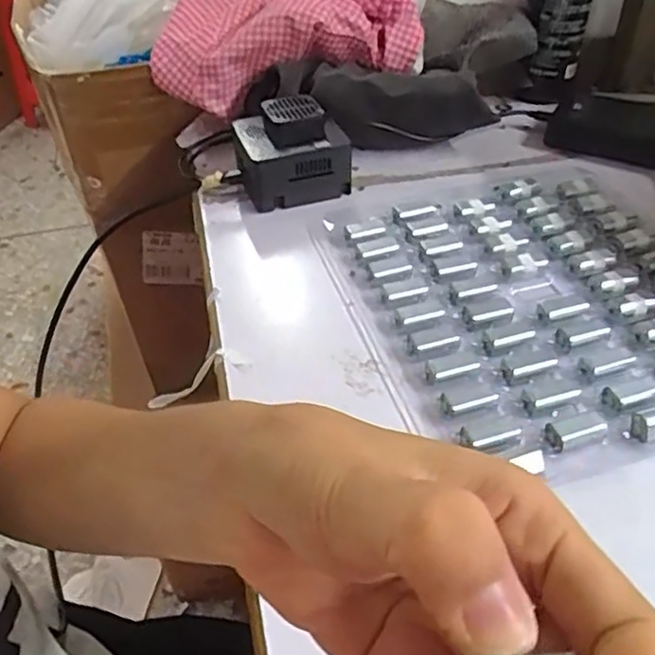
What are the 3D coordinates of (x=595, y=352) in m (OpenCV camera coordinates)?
(0.152, 0.014, 0.370)

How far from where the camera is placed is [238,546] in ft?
0.57

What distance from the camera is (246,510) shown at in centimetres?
17.0

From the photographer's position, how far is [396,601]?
161mm

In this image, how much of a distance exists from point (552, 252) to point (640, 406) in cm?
13.8

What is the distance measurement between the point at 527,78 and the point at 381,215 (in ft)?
0.85

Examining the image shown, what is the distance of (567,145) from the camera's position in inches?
22.14

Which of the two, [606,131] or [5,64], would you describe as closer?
[606,131]

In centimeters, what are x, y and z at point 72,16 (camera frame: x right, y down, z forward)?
(-25.2, -30.7, 64.7)

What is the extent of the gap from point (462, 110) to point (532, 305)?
0.20 m

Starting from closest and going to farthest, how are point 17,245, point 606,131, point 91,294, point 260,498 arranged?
point 260,498, point 606,131, point 91,294, point 17,245

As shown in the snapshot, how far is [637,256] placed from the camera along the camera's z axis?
1.419 feet

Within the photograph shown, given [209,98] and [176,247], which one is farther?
[176,247]

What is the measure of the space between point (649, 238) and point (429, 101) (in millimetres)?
198

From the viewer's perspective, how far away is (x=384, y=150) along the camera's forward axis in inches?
22.06

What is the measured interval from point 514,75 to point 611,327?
33.6cm

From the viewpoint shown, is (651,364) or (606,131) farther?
(606,131)

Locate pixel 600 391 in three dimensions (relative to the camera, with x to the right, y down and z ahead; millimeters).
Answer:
(146, 34, 350)

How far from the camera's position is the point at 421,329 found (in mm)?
389

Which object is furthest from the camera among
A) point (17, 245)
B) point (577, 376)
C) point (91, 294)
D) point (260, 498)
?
point (17, 245)

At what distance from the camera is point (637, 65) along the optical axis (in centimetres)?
64.4

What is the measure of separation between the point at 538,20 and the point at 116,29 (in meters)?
0.39

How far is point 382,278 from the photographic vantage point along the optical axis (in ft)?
1.38
